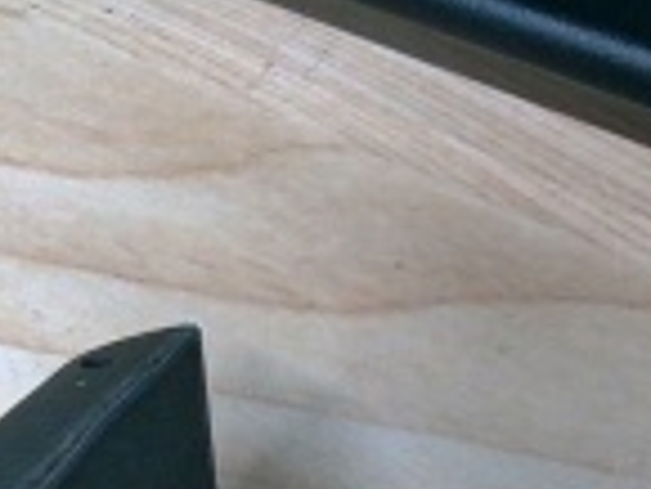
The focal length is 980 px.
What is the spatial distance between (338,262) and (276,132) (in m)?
0.03

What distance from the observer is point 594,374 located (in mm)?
133

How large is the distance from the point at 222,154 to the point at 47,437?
0.09 meters

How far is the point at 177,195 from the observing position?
6.36 inches

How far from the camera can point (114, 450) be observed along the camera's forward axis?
0.270 feet

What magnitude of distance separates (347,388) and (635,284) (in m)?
0.04

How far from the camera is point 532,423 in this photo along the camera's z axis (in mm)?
131

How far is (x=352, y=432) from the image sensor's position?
0.446 ft

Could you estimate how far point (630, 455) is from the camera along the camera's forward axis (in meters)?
0.13

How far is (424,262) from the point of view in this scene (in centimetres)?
14.7

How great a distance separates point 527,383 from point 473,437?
11 mm

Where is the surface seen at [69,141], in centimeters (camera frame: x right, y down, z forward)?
(-4.0, -1.6, 17.0)

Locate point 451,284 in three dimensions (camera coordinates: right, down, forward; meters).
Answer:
(0.019, 0.006, 0.145)

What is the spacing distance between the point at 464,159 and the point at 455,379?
0.04m

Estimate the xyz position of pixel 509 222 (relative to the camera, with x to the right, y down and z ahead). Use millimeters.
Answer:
(28, -3, 147)

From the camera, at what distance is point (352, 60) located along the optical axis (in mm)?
169

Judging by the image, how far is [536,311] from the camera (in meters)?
0.14

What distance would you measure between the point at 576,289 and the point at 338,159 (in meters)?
0.04
